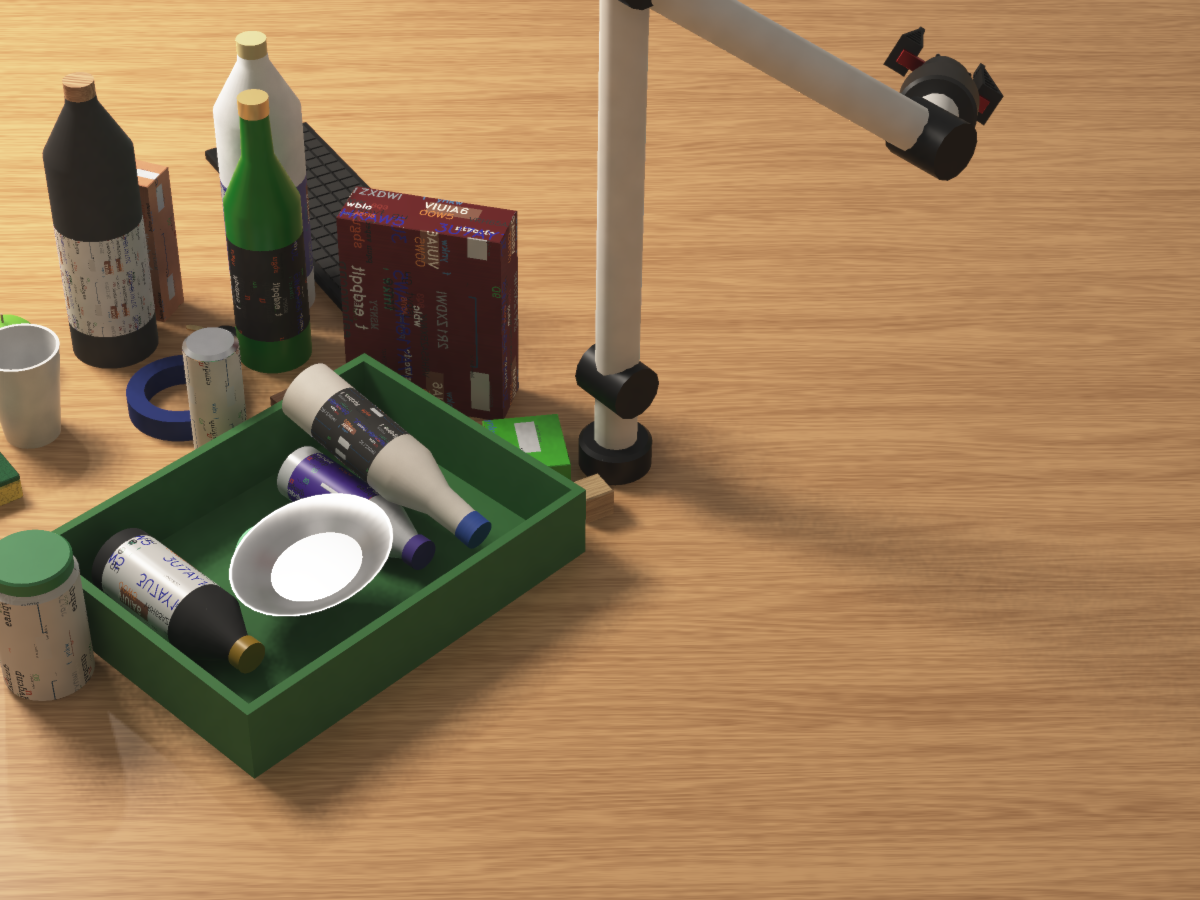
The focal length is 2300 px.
Question: Tell me the distance between the camera and the cube near x=597, y=497. Measure in m.
Answer: approx. 2.16 meters

Question: Estimate depth: the spot at pixel x=760, y=77. Measure in m.
Answer: approx. 2.84 meters

Question: How far away does the box near x=433, y=295 sit from the point where this was shot in m?
Answer: approx. 2.22 meters

Question: The spot at pixel x=48, y=354: more than 1 meter from the lens or not? Yes or no?
Answer: yes

